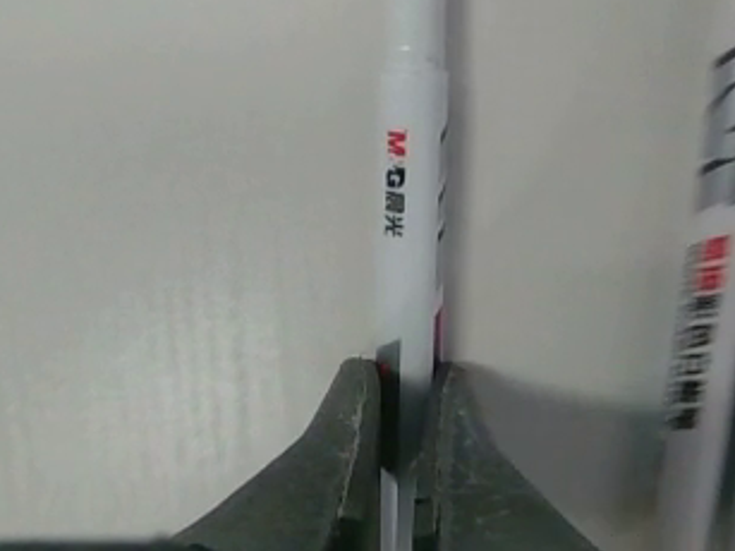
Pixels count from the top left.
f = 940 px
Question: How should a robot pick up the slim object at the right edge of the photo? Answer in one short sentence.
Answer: Line the jaws up on either side of its barrel and squeeze gently.

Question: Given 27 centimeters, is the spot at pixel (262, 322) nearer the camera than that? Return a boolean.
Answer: true

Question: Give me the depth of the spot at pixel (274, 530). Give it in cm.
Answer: 8.4 centimeters

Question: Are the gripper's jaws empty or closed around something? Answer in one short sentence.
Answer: The jaws are closed around something.

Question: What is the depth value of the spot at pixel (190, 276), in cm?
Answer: 15.3 centimeters

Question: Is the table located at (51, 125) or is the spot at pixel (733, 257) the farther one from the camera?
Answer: the table located at (51, 125)

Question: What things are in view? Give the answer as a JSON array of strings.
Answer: ["white M&G marker pen", "second white pen with printed lettering", "dark gripper jaws", "pale surface"]

